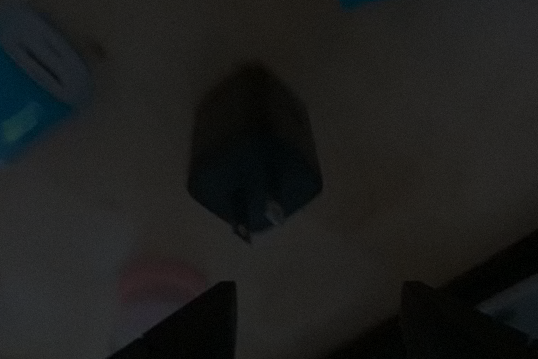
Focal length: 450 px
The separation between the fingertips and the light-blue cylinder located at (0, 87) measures 9.7cm.
